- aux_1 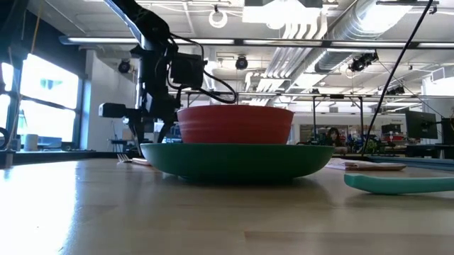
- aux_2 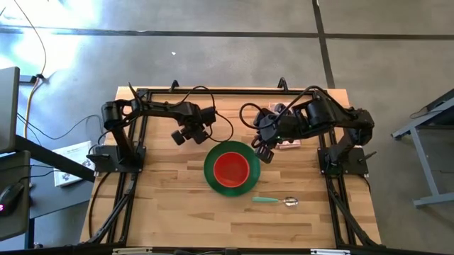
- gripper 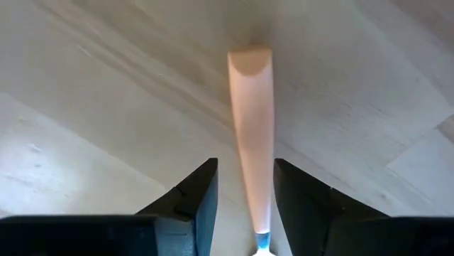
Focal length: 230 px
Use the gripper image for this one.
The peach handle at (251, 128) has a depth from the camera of 10.7 centimeters.
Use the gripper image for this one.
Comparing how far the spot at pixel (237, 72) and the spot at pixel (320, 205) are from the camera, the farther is the spot at pixel (237, 72).
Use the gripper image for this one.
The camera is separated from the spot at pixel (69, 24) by 10.5 centimeters.
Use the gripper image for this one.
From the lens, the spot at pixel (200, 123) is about 12.4 centimeters away.
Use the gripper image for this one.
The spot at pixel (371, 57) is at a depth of 10.6 centimeters.
